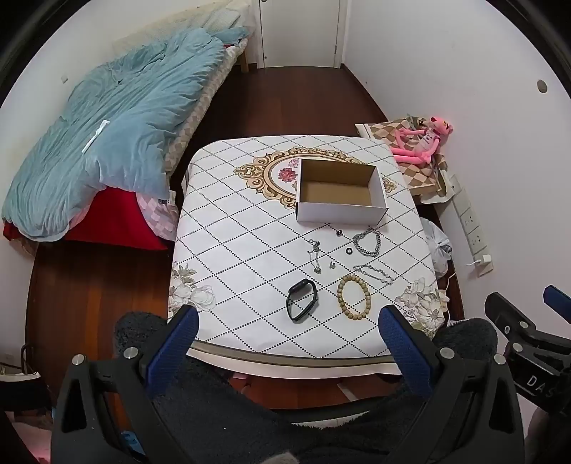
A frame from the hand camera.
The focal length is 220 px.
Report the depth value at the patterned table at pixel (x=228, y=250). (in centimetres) 43.6 centimetres from the camera.
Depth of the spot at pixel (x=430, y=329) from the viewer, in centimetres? Roughly 35.2 centimetres.
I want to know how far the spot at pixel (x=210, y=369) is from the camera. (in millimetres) The spot at pixel (x=210, y=369) sits about 317 millimetres away.
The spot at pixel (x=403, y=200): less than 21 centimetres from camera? no
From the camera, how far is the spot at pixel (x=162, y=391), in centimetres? Somewhere near 6.1 centimetres.
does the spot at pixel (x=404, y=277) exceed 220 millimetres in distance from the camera yes
